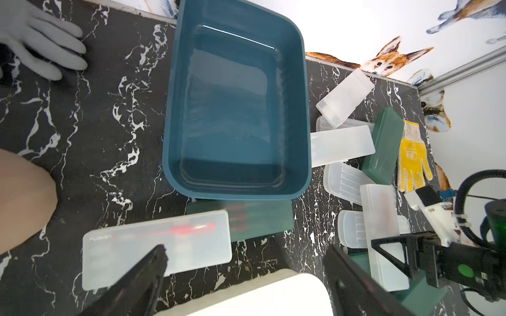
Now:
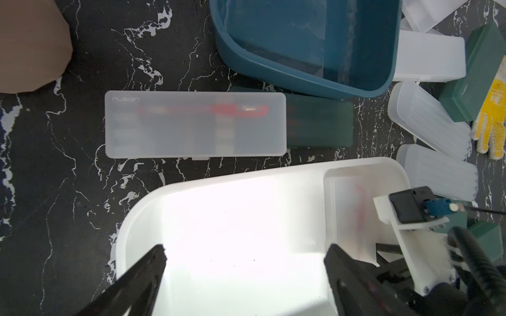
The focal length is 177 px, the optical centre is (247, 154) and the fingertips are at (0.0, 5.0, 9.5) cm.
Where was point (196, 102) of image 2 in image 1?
[158, 228]
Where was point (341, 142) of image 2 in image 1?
[284, 228]
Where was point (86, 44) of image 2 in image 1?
[69, 191]
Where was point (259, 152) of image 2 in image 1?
[211, 262]
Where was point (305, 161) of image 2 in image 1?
[259, 244]
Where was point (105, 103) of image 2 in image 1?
[83, 243]
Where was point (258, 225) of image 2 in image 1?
out of view
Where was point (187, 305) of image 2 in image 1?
out of view
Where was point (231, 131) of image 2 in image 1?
[188, 247]
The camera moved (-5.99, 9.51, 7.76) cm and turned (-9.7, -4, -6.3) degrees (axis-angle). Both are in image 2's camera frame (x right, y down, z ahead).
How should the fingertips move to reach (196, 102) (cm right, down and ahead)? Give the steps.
Same point in image 1: (158, 228)
Lens distortion: small, but non-square pixels can throw off triangulation
Depth ~ 19.5 cm
Right of the camera ~ -5.6 cm
Down from the camera ~ -5.3 cm
From the fingertips = (right, down, depth) - fingertips = (-5.6, -5.3, 19.5) - (0.0, 5.0, 9.5) = (-5.6, -10.3, 10.0) cm
Is that point where the fingertips would close? no
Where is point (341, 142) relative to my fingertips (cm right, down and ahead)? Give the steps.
Same point in image 1: (284, 228)
Lens distortion: small, but non-square pixels can throw off triangulation
Depth ~ 26.6 cm
Right of the camera ~ 14.2 cm
Down from the camera ~ -1.6 cm
From the fingertips = (right, down, depth) - fingertips = (14.2, -1.6, 26.6) - (0.0, 5.0, 9.5) = (14.2, -6.6, 17.1) cm
Is that point where the fingertips would close? no
